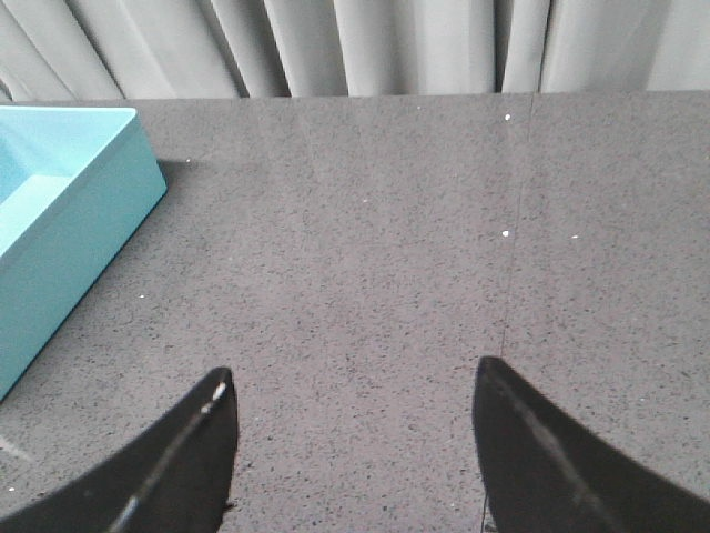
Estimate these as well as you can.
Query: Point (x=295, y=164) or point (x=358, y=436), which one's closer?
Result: Point (x=358, y=436) is nearer.
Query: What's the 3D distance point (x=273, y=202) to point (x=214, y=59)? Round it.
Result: Best guess: 0.28 m.
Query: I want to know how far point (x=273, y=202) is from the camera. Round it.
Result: Roughly 0.60 m.
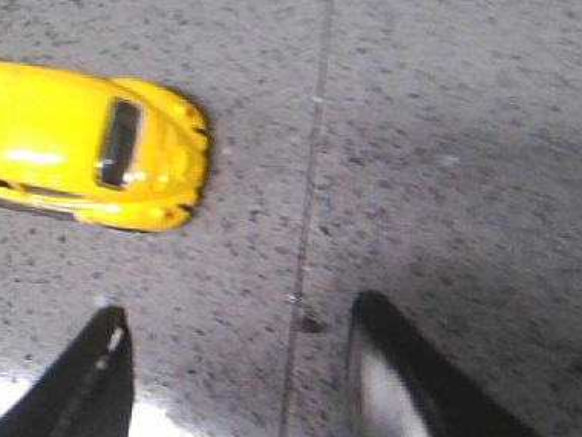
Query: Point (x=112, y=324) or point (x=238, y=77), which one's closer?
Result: Point (x=112, y=324) is nearer.
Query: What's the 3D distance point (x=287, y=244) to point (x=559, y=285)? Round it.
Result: Best guess: 0.08 m.
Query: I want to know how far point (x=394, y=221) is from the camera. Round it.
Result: Roughly 0.24 m.
